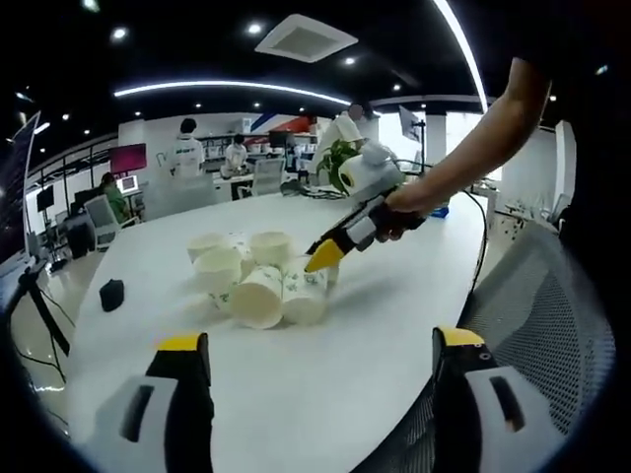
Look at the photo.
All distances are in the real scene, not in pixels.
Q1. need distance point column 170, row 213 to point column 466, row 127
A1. 20.2 ft

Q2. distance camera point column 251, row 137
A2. 16.2 ft

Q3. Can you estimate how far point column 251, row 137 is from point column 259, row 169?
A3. 11.0 ft

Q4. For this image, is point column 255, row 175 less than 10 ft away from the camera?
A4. Yes

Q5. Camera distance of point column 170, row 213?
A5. 3.0 ft

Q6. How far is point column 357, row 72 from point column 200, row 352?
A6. 15.4 ft

